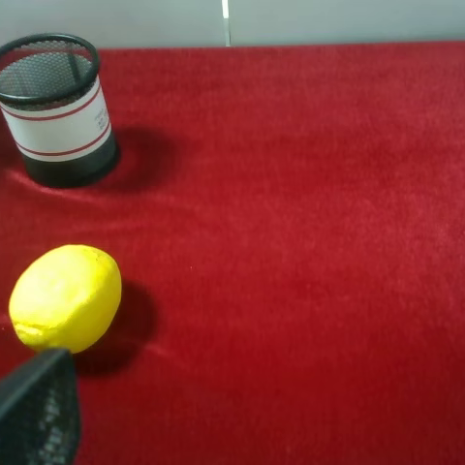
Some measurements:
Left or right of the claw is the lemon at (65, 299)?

Left.

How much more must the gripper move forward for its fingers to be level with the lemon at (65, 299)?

9.0 in.

